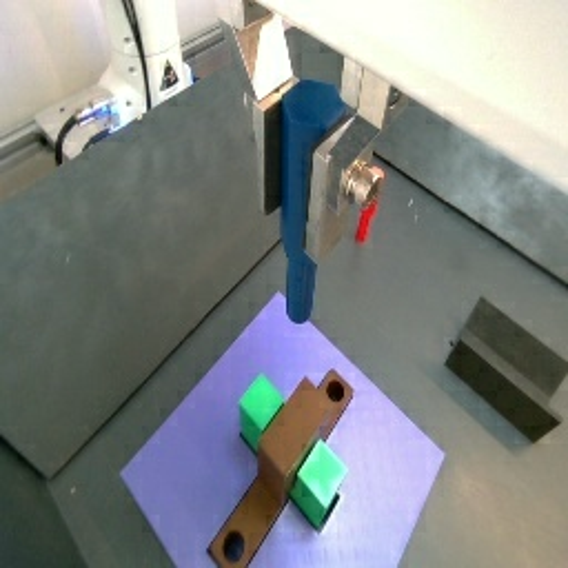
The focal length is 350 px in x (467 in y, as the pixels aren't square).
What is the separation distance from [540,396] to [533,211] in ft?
0.795

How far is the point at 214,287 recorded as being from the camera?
0.483m

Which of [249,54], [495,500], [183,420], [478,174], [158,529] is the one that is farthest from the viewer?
[478,174]

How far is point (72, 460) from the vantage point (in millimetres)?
384

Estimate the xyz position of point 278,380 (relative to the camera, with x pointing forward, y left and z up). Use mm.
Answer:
(383, -1, -78)

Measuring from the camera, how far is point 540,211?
21.80 inches

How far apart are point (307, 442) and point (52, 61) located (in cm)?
83.2

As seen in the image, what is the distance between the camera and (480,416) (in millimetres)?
432

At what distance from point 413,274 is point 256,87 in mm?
470

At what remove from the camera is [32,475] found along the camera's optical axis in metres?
0.360

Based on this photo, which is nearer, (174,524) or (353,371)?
(174,524)

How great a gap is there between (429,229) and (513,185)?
0.145m

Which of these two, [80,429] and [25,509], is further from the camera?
[80,429]

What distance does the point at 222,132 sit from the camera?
0.489 meters

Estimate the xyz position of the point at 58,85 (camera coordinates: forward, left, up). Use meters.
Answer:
(0.768, 0.488, 0.337)

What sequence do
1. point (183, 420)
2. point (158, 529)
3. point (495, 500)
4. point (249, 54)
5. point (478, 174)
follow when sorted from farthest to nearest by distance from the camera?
1. point (478, 174)
2. point (495, 500)
3. point (183, 420)
4. point (158, 529)
5. point (249, 54)

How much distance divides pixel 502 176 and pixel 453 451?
37.3cm

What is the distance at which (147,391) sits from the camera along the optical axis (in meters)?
0.427

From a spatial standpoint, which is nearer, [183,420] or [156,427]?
[183,420]

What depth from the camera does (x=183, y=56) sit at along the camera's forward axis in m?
0.884

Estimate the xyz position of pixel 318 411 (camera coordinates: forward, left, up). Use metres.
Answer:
(0.284, -0.034, -0.077)

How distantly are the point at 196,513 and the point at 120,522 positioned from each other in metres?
0.101

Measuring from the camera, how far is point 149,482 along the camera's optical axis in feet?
1.071
